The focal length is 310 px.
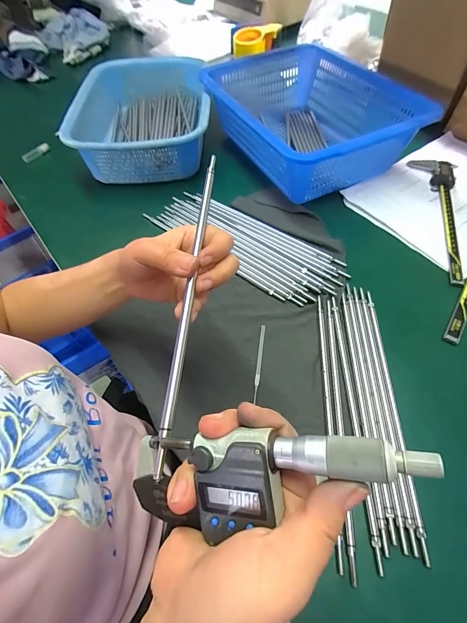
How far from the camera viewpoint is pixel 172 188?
0.538 meters

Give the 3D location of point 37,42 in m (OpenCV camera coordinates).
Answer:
(-0.477, -0.653, 0.745)

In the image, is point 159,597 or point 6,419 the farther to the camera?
point 6,419

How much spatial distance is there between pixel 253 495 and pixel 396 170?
58.9 centimetres

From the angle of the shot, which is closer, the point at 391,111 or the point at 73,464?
the point at 73,464

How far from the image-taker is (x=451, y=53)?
57.8 cm

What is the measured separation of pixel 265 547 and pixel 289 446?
0.138 feet

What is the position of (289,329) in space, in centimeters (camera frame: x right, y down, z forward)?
(7.1, 2.2, 38.9)

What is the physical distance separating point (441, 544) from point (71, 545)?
0.297 metres

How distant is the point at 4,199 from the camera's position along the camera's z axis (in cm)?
144.6

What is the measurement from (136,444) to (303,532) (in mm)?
275

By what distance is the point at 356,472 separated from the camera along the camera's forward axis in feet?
0.438

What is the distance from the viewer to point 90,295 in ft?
1.025

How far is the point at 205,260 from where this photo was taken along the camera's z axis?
24.1 centimetres

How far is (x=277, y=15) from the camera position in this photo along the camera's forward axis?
2.562ft

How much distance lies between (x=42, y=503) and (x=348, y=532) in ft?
0.793

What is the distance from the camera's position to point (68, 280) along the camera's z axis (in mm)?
315

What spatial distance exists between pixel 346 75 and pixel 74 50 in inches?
25.39

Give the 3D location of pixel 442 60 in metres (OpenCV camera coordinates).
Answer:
(0.410, -0.492, 0.602)

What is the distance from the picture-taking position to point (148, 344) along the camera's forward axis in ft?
1.236

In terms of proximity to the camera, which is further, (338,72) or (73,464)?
(338,72)

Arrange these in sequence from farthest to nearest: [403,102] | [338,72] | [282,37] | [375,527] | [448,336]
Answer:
1. [282,37]
2. [338,72]
3. [403,102]
4. [448,336]
5. [375,527]

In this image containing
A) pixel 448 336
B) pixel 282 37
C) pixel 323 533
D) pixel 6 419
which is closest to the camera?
pixel 323 533
